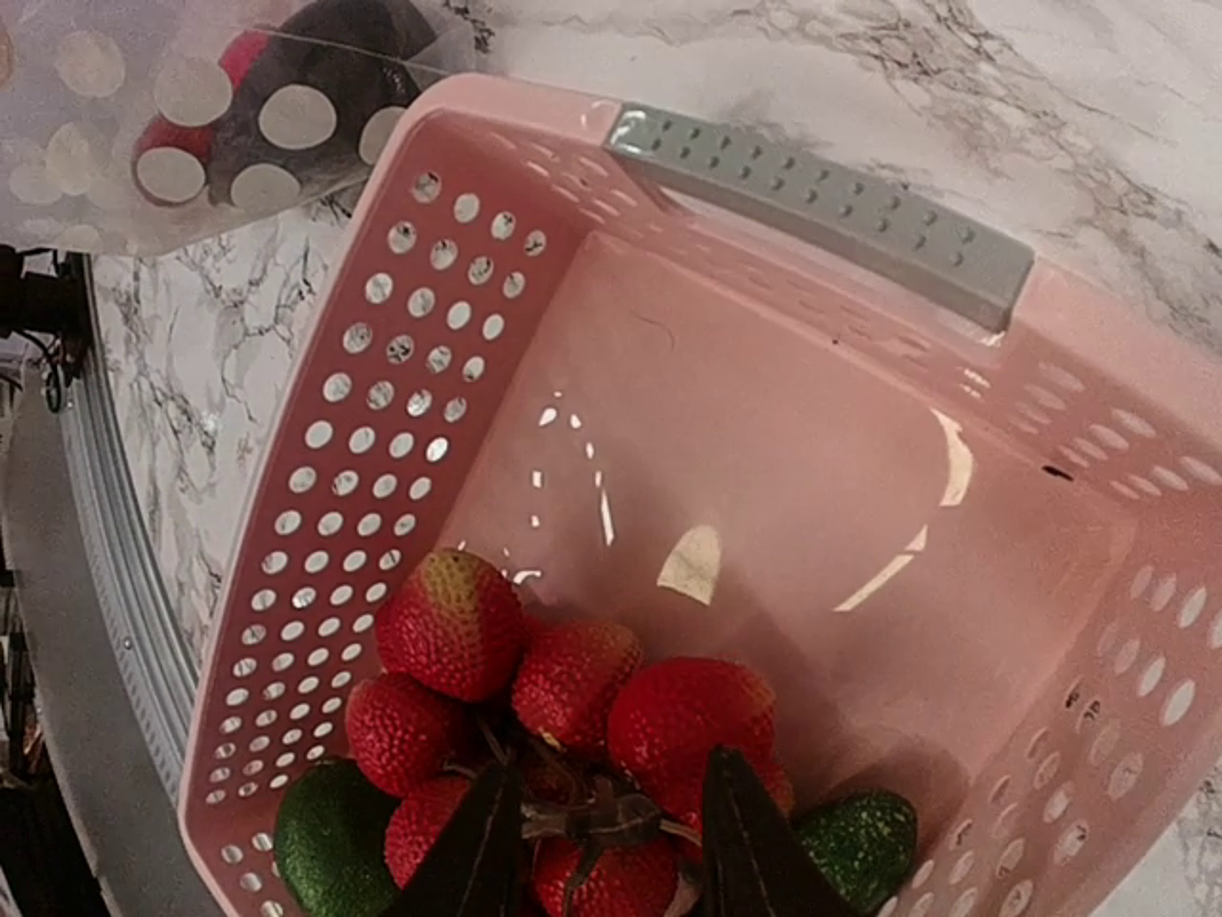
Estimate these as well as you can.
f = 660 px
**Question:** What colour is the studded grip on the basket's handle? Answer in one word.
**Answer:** Grey

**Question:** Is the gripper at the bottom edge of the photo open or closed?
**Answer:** The gripper is open, with a gap between its two dark fingers.

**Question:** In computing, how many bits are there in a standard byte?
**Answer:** A standard byte has eight bits.

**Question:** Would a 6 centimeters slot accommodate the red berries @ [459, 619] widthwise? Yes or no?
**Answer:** yes

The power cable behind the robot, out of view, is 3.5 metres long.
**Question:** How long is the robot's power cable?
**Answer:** The power cable is 3.5 metres long.

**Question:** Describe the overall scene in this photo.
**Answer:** A plastic basket with perforated sides sits on a marble-patterned surface, seen from above. Bumpy red fruits and dark green, avocado-like items are gathered at one end of it, near a pair of dark gripper fingers. A clear bag with pale dots lies beside the basket at the upper left.

